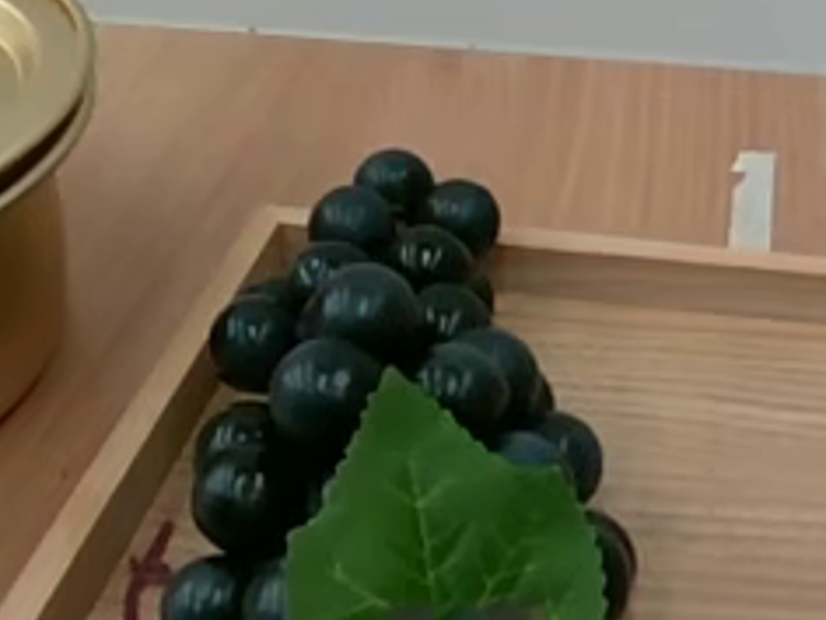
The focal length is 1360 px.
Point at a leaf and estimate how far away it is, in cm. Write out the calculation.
Pixel: (442, 527)
Edge pixels: (307, 523), (591, 534)
Size in the image = sqrt((591 - 307)^2 + (534 - 523)^2) = 284 px
Real size ≈ 4.7 cm
Distance = focal length * real size / size in the image = 1360 * 4.7 / 284 = 22.5 cm
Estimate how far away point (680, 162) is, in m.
0.430
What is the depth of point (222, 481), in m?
0.245
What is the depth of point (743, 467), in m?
0.305
